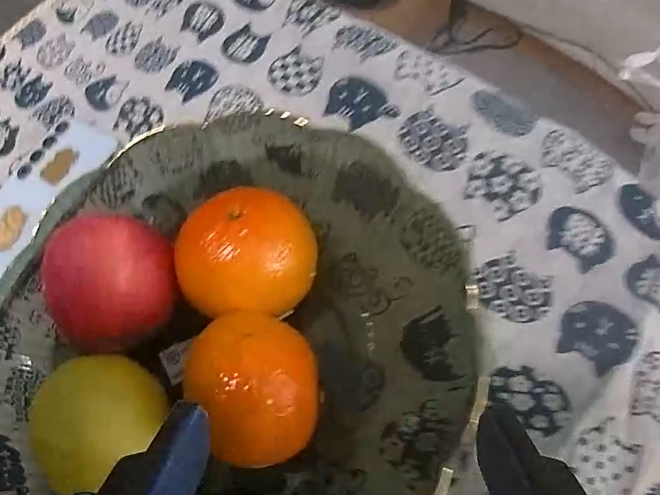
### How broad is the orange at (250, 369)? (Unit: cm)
~5.3 centimetres

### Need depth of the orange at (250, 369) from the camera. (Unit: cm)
~17.8 centimetres

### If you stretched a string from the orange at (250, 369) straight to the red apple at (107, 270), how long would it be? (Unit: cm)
~8.3 centimetres

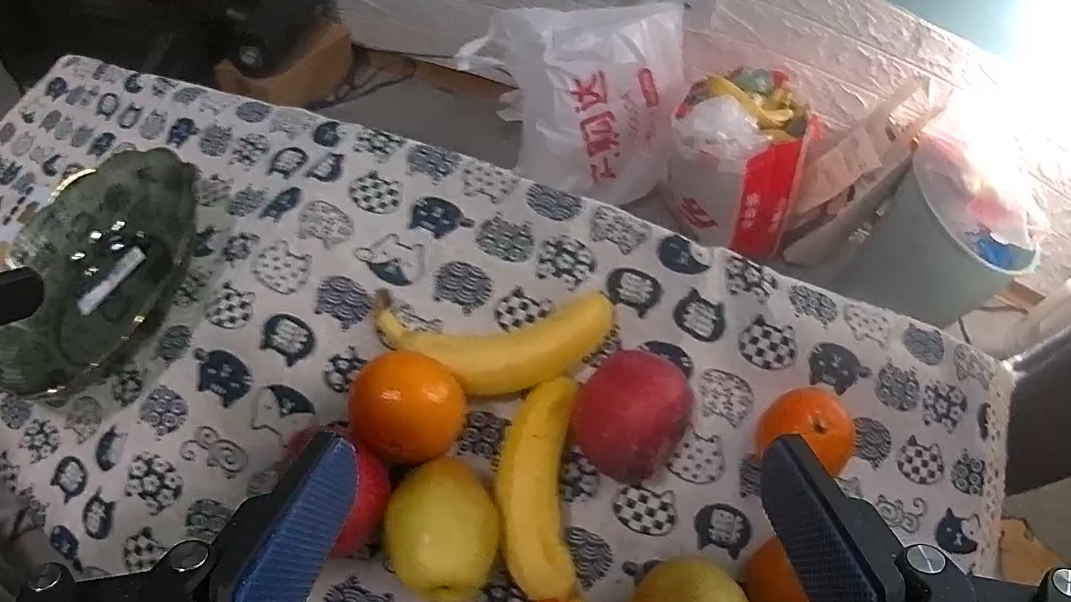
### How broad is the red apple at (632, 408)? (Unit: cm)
~6.3 centimetres

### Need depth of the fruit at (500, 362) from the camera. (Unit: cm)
~33.8 centimetres

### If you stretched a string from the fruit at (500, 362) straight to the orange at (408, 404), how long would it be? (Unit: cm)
~6.8 centimetres

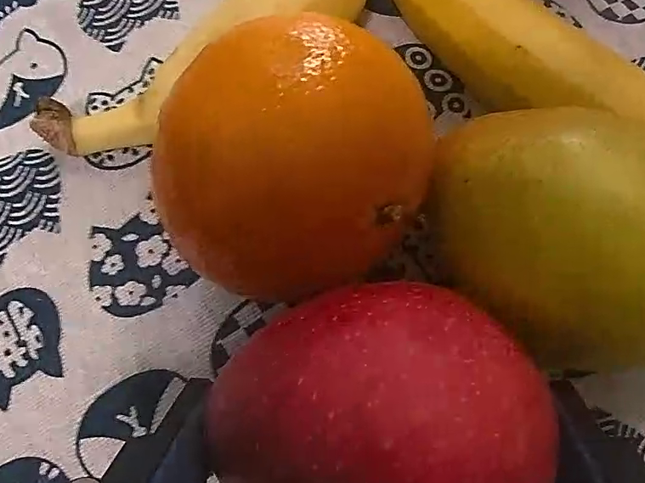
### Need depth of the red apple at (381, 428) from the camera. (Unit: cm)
~7.5 centimetres

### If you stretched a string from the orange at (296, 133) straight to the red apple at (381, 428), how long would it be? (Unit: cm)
~5.6 centimetres

